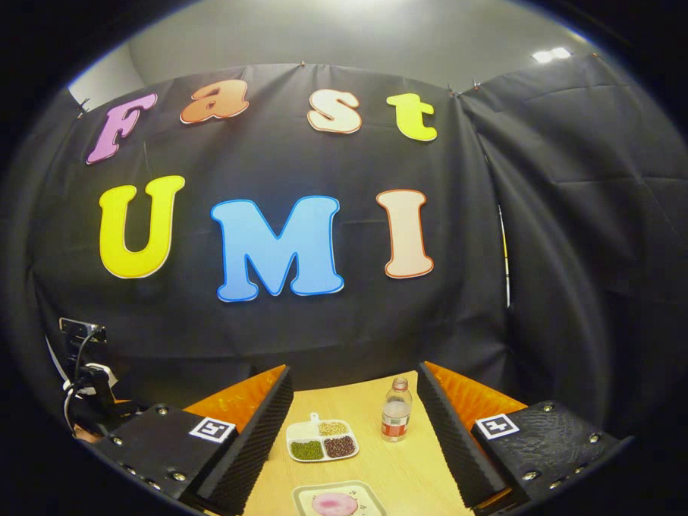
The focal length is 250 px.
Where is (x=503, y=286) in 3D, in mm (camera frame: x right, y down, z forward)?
(587, 113, 749)

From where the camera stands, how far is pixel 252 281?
572mm

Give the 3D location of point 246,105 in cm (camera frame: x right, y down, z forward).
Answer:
(-29.1, -51.6, 54.2)

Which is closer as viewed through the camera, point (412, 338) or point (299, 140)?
point (299, 140)

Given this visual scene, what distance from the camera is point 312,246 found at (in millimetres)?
609

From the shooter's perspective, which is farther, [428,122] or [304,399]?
[428,122]

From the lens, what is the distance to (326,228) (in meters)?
0.618

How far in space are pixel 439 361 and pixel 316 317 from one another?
1.573ft

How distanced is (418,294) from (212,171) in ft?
2.313

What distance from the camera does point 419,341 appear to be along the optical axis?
2.333 ft

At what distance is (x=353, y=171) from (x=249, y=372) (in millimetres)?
639

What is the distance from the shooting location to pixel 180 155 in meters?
0.497

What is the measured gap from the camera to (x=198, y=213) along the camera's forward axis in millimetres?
524

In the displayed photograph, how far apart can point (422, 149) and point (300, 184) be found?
43.5cm

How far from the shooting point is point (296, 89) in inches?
23.01

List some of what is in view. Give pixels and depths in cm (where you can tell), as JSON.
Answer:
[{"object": "divided dish", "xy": [322, 442], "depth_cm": 38.6}, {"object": "small square plate", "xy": [339, 504]}, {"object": "bottle", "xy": [396, 422], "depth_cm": 37.6}]

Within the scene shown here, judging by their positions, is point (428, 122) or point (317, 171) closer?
point (317, 171)

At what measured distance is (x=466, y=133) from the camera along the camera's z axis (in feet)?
2.407
